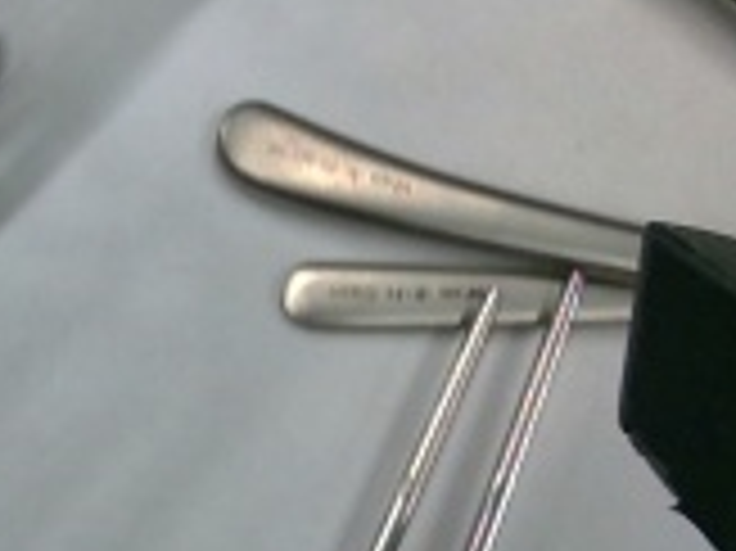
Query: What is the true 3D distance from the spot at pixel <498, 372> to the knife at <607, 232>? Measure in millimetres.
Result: 34
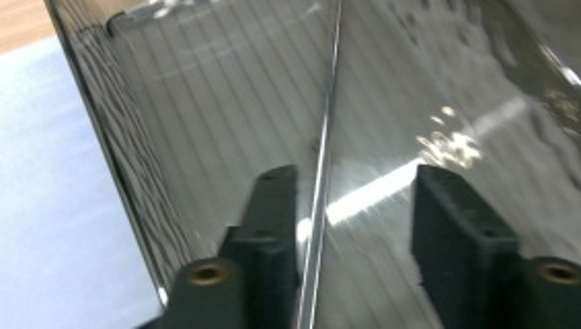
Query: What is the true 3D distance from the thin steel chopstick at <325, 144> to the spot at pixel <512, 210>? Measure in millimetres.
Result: 96
